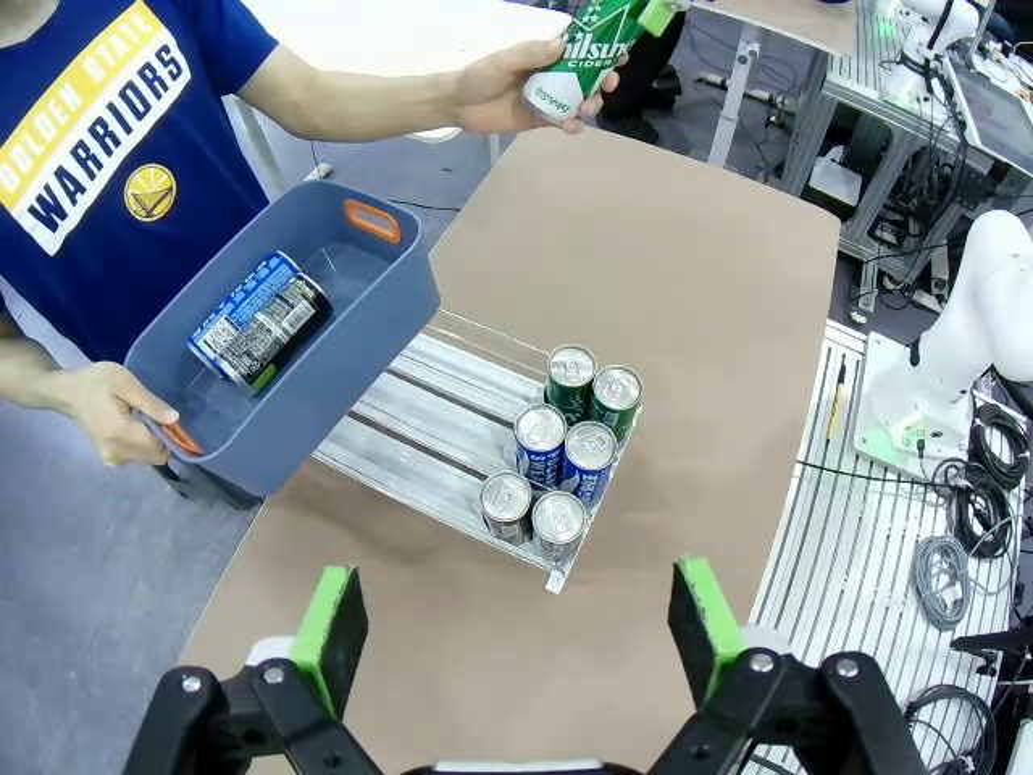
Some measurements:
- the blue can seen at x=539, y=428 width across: 1.7 in
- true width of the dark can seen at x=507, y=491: 1.8 in
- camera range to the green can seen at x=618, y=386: 23.2 in
